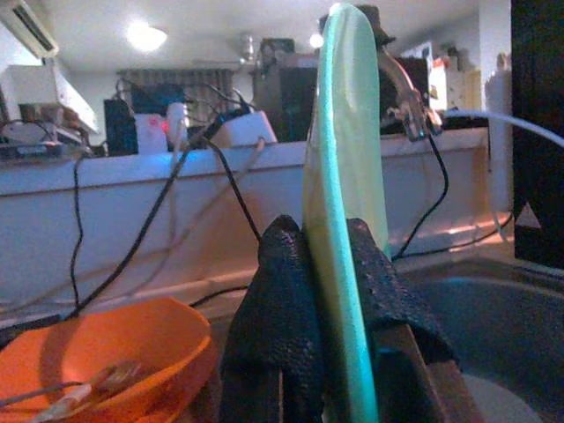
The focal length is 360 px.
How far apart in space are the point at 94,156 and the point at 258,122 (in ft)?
0.76

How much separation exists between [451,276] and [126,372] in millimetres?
500

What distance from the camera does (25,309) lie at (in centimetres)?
47.3

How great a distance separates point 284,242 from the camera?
0.08 meters

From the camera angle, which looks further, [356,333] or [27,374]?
[27,374]

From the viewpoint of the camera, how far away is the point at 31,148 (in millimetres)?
429

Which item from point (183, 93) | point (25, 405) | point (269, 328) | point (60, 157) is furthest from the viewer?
point (183, 93)

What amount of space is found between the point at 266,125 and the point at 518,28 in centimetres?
41.5

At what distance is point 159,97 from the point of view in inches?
21.81

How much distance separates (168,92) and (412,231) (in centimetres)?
49.2

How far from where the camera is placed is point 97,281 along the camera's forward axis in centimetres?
49.2

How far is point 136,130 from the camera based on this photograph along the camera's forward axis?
1.822 feet

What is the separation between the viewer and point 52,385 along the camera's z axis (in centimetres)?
34.2

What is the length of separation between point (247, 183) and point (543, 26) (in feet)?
1.59

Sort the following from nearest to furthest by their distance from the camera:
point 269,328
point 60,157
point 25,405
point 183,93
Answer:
1. point 269,328
2. point 25,405
3. point 60,157
4. point 183,93

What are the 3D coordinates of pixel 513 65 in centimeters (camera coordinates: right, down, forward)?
(36.2, -23.4, 55.7)

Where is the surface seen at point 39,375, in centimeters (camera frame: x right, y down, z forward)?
(-23.4, 15.5, 34.3)

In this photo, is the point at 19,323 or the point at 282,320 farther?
the point at 19,323

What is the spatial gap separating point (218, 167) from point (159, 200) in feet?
0.31

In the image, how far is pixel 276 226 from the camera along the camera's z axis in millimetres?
87

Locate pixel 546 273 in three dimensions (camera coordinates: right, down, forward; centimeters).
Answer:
(41.6, 9.4, 56.0)

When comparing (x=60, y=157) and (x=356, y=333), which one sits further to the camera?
(x=60, y=157)

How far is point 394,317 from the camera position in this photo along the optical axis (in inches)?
2.38
